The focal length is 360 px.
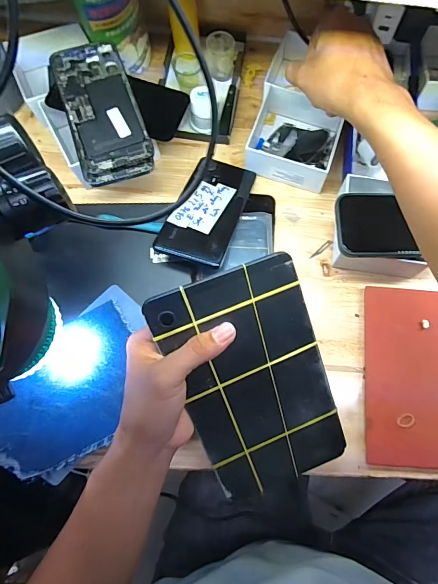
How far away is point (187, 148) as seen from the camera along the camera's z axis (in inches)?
19.16

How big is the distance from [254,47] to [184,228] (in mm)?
314

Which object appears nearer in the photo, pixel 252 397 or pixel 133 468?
pixel 133 468

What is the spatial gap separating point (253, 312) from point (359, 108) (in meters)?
0.190

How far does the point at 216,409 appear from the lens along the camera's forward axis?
31.3cm

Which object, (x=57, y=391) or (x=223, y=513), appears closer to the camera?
(x=57, y=391)

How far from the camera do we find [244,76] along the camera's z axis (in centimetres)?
50.1

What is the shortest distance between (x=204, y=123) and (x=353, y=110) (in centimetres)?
22.6

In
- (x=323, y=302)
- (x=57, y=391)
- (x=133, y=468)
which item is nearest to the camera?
(x=133, y=468)

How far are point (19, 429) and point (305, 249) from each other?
0.356m

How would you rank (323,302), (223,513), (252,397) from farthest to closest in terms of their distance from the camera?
(223,513) > (323,302) > (252,397)

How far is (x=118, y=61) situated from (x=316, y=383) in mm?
426

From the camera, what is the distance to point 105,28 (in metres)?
0.458

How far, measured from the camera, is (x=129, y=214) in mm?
435

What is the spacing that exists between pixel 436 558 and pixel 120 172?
0.658m

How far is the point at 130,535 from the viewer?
0.298m

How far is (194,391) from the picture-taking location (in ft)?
0.991

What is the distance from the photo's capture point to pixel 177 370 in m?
0.270

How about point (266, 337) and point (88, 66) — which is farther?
point (88, 66)

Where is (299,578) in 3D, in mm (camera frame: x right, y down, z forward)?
(71, 248, 298)

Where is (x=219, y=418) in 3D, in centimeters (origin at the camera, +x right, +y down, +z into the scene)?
(0.2, 11.2, 31.6)

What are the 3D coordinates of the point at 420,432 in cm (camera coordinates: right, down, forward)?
(21.5, 15.0, 35.4)

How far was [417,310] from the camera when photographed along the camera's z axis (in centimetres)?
39.2
